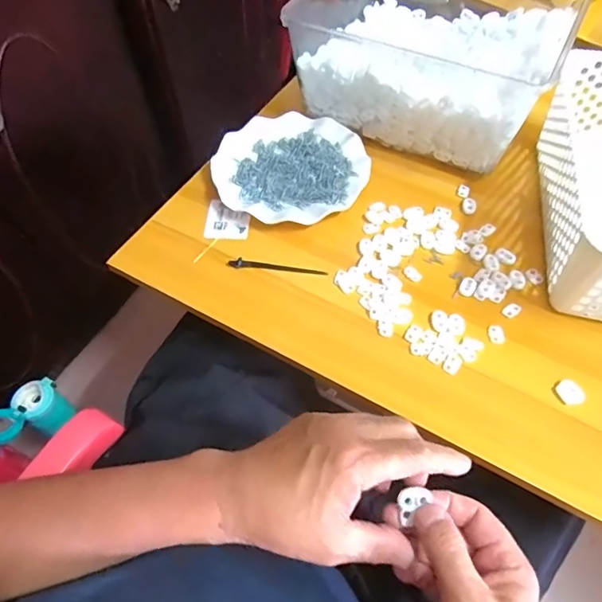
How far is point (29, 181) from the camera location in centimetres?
75.1

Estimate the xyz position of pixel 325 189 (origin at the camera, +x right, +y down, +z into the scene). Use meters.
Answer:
(0.028, -0.131, 0.566)

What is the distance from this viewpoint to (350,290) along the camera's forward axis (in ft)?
1.653

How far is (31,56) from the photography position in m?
0.662

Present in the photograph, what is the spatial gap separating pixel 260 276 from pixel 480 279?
0.757 feet

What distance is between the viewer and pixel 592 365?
45.0 centimetres

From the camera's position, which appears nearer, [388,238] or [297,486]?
[297,486]

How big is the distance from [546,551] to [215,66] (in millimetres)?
945

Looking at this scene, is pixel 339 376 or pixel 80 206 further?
pixel 80 206

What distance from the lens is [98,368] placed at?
100.6 centimetres

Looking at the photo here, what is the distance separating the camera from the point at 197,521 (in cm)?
28.8

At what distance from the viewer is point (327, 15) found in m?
0.631

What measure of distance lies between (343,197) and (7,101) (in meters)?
0.487

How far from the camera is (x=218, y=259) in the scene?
1.728ft

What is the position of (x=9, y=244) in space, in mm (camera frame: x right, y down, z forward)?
(-467, -91, 778)

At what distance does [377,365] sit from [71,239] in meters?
0.640

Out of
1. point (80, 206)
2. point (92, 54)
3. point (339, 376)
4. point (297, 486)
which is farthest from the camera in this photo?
point (80, 206)

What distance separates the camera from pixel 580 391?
0.431m

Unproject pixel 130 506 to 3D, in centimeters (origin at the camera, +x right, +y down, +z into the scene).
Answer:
(-10.6, 12.7, 30.1)

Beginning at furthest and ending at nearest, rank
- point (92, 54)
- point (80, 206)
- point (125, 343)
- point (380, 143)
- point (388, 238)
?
1. point (125, 343)
2. point (80, 206)
3. point (92, 54)
4. point (380, 143)
5. point (388, 238)

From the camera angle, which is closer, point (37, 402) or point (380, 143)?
point (380, 143)

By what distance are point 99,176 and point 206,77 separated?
11.56 inches

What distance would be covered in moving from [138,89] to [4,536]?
2.438 ft
